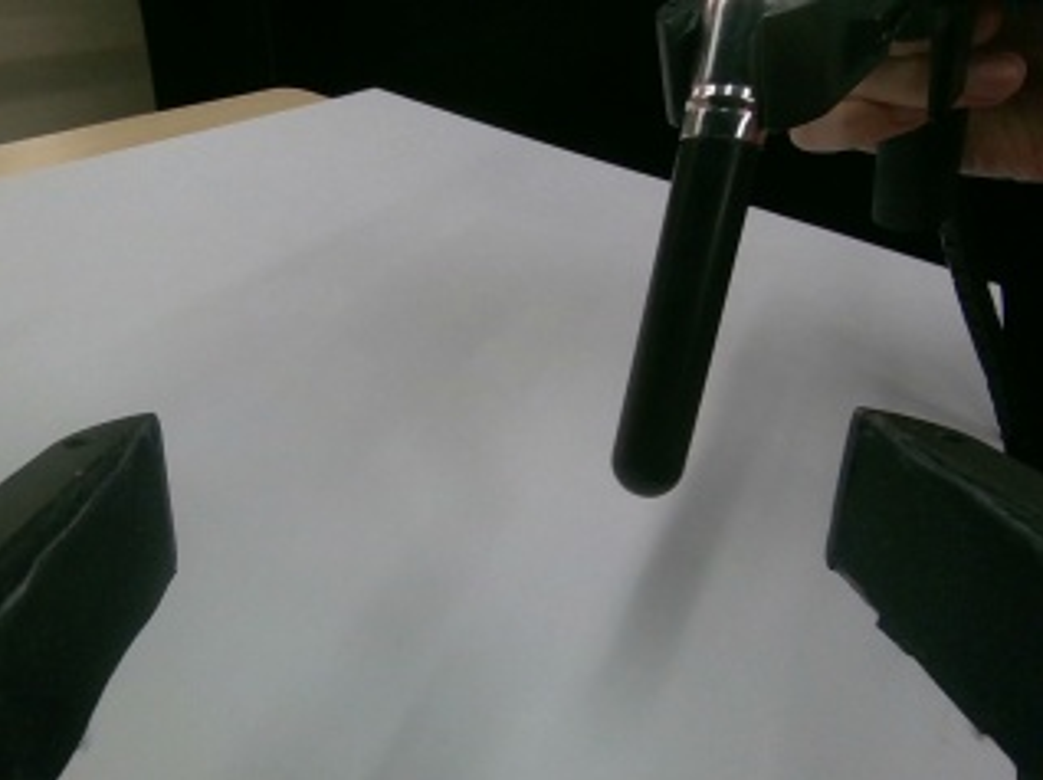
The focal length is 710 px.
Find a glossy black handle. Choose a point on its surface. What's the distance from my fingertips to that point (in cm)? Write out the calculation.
Where the fingertips would meet: at (491, 440), depth ~ 11.4 cm
Glossy black handle: at (716, 162), depth ~ 14.2 cm
Forward = object depth - fingertip depth = 14.2 - 11.4 = 2.8 cm
Right of the fingertips ~ 4.7 cm
Down from the fingertips ~ -5.4 cm
Distance = sqrt(forward**2 + right**2 + down**2) = sqrt(2.8**2 + 4.7**2 + (-5.4)**2) = 7.7 cm
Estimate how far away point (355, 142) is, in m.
0.51
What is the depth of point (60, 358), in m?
0.28
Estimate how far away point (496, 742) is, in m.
0.18
